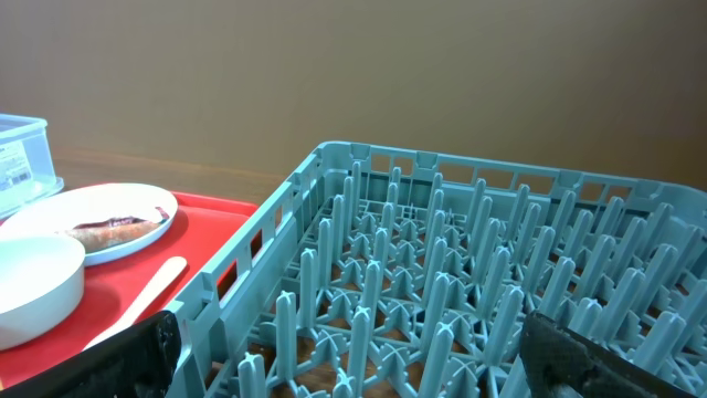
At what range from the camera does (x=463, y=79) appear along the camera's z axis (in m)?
0.544

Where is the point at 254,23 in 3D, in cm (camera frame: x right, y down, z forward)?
(-14.9, -27.2, 55.8)

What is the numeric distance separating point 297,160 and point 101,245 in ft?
1.083

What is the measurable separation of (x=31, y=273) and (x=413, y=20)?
0.553 meters

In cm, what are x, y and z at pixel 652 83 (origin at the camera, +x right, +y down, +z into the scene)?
(43.1, -16.3, 50.6)

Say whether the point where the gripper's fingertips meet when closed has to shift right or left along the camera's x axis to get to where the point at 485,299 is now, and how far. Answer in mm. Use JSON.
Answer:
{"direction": "right", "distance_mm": 128}

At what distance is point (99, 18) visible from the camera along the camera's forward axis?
594 millimetres

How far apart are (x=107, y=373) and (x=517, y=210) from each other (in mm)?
475

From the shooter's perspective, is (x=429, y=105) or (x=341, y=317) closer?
(x=341, y=317)

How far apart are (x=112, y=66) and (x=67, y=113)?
0.492ft

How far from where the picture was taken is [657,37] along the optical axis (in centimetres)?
48.4

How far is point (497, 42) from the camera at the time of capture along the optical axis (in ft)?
1.695

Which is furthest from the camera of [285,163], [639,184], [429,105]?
[285,163]

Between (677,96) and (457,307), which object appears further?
(677,96)

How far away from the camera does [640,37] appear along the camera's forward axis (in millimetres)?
487

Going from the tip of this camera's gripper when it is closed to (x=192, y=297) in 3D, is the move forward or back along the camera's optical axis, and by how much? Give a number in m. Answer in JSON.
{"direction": "forward", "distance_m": 0.140}

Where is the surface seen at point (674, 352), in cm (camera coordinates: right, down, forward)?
(29.4, 14.0, 32.3)

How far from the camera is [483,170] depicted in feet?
1.632

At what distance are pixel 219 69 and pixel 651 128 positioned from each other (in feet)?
2.234

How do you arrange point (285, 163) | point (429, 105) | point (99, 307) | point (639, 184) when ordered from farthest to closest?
point (285, 163) > point (429, 105) > point (639, 184) > point (99, 307)

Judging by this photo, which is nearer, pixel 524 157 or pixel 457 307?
pixel 457 307

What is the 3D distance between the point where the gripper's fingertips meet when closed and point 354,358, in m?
0.176

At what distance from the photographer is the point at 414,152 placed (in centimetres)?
49.7

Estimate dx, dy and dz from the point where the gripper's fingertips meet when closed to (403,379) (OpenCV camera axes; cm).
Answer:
(4.2, 10.5, 18.0)

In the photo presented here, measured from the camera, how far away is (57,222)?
45.2 centimetres

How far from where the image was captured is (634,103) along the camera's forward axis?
1.707 ft

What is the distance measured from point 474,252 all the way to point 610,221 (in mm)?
180
